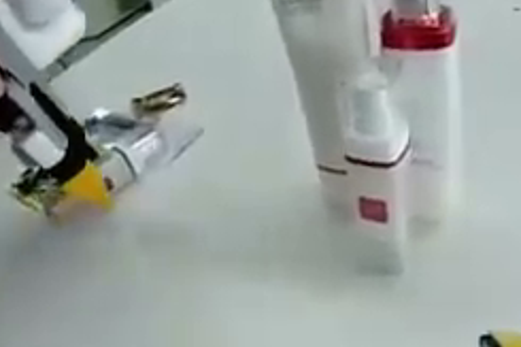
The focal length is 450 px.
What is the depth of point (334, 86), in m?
0.245
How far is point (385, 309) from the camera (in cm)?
22.3
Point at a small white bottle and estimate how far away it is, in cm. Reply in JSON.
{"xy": [377, 128], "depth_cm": 19.4}
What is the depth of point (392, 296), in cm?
22.9
